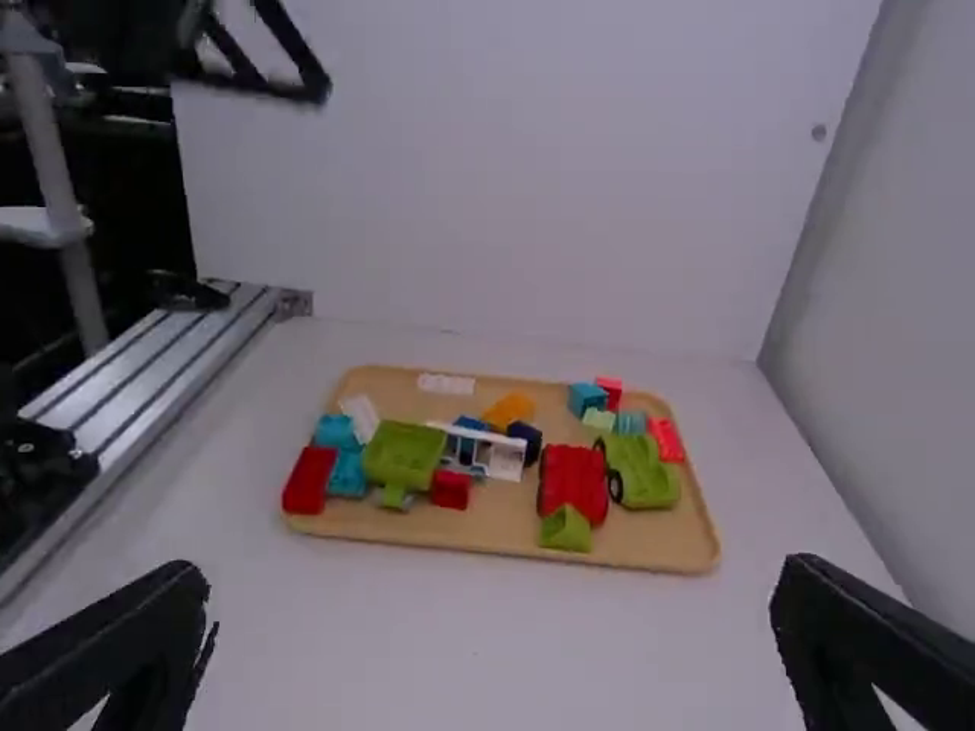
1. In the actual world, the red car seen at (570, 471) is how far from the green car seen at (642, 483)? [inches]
about 2.7 inches
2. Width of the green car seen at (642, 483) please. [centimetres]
about 6.9 centimetres
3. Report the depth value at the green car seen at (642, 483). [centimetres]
about 55.1 centimetres
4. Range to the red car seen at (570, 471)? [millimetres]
about 549 millimetres
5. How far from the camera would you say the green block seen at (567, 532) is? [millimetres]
about 487 millimetres
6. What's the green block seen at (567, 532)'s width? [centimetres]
about 4.2 centimetres
